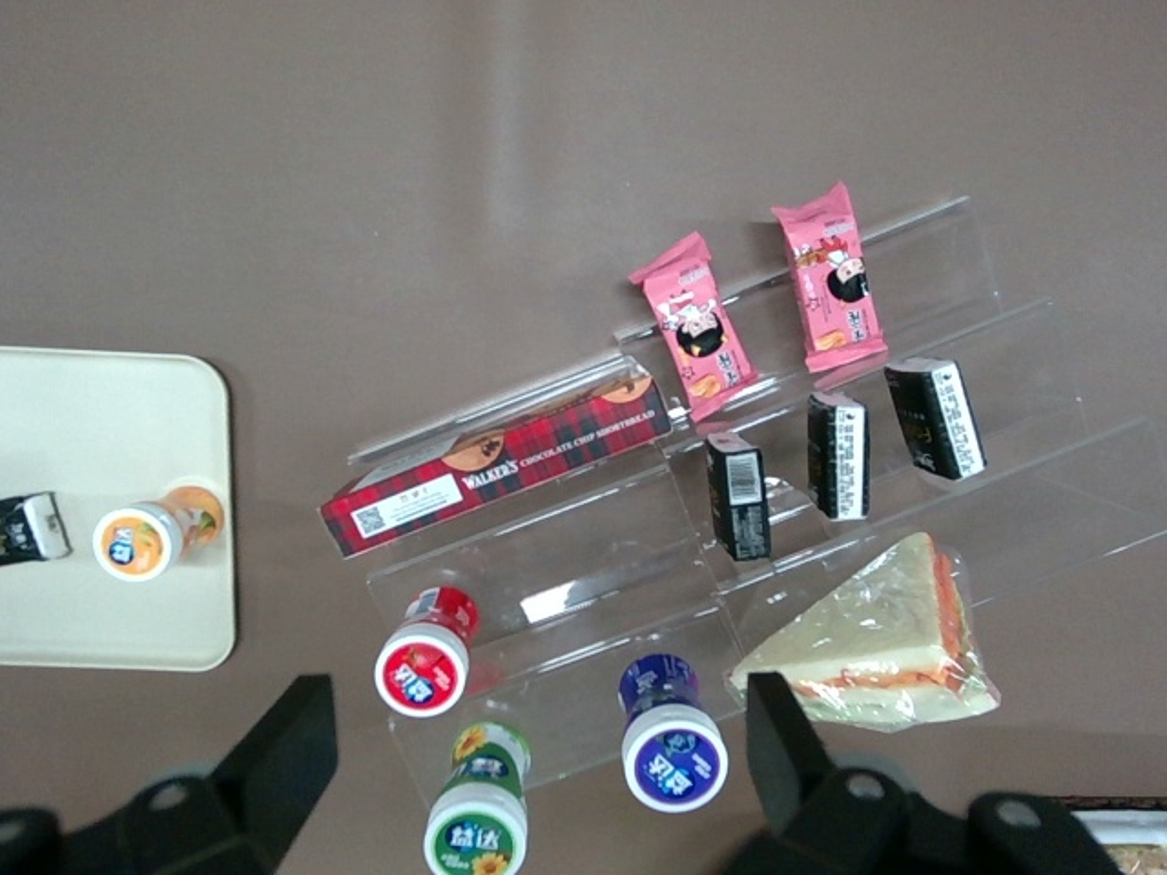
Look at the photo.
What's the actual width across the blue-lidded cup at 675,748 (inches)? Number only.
1.9
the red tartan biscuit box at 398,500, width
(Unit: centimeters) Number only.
4.2
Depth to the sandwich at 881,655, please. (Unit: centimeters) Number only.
36.5
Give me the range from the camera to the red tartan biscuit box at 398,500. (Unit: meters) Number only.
0.466
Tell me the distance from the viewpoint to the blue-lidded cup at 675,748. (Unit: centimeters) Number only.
36.8
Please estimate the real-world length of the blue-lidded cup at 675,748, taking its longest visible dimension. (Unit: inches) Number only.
3.6
